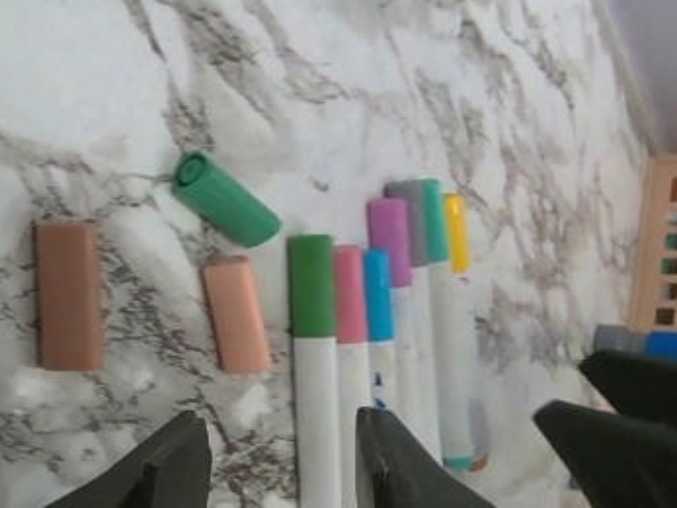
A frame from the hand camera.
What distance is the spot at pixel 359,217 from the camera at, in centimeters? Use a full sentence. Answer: Seen from the camera, the spot at pixel 359,217 lies at a depth of 26.2 cm.
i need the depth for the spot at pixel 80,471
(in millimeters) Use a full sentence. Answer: The camera sees the spot at pixel 80,471 at a depth of 164 mm.
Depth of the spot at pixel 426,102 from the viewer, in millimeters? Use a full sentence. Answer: In this image, the depth of the spot at pixel 426,102 is roughly 302 mm.
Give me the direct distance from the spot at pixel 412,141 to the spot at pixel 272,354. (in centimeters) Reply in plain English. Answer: Straight-line distance, the spot at pixel 412,141 to the spot at pixel 272,354: 11.1 cm.
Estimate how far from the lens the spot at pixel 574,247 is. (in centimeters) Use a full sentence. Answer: The spot at pixel 574,247 lies at roughly 47.7 cm from the camera.
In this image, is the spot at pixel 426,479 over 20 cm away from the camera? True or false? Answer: false
